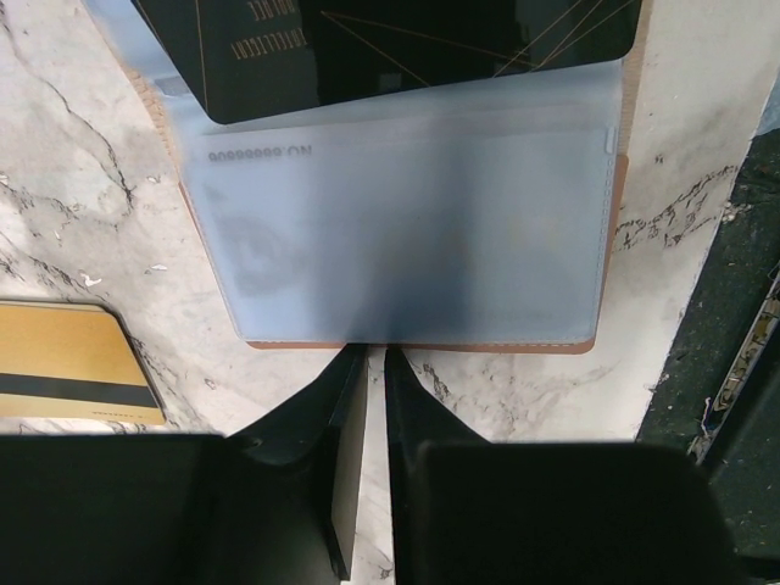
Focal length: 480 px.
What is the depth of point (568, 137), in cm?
9.3
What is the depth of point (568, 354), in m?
0.143
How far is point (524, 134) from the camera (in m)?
0.093
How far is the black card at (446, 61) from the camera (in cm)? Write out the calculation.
Real size ≈ 8.0 cm
Edges: (173, 61), (601, 61)
Size in pixels = 601 - 173 = 428 px
Depth = focal length · real size / size in pixels = 480 · 8.0 / 428 = 9.0 cm
